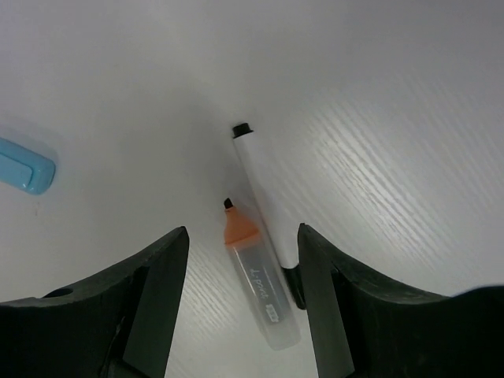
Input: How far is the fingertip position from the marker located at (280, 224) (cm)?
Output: 5.5 cm.
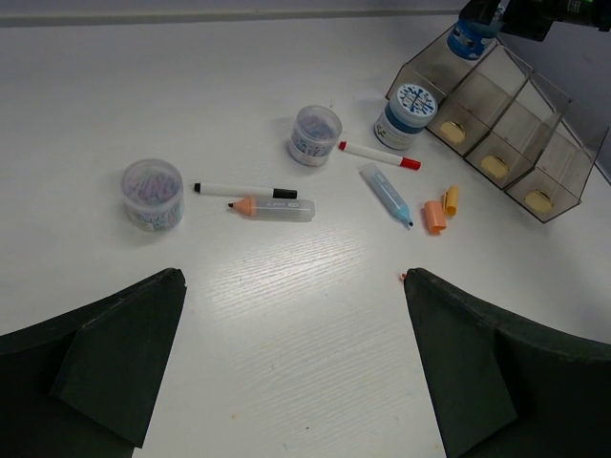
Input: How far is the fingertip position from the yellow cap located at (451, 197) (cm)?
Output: 42.1 cm.
